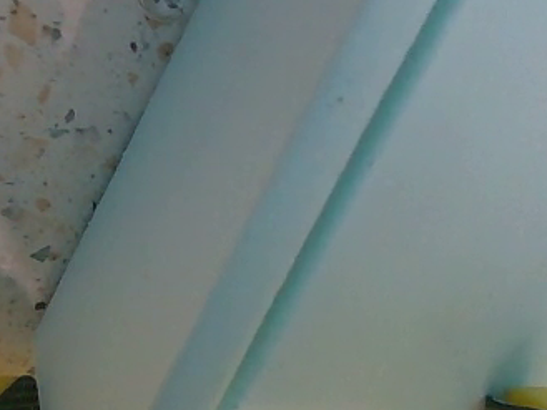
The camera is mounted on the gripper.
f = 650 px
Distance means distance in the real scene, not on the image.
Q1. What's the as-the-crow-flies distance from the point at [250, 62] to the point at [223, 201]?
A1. They're about 1.6 cm apart.

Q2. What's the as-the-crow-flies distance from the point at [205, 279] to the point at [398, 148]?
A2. They're about 2.5 cm apart.

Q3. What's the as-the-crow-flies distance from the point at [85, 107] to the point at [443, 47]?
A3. They're about 4.8 cm apart.

